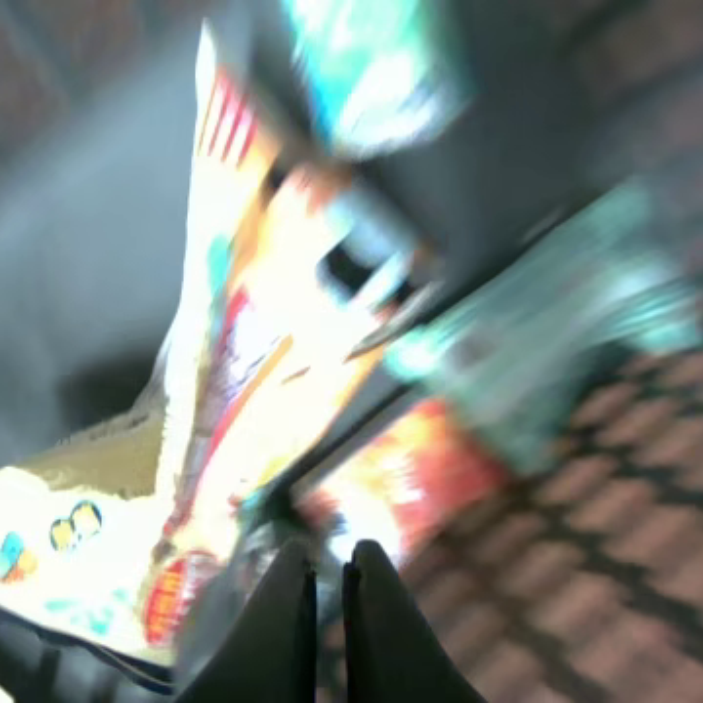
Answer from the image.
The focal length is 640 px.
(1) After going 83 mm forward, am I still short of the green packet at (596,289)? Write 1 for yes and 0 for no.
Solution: 1
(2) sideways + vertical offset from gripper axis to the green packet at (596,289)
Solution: 0.123 m to the right / 0.028 m down
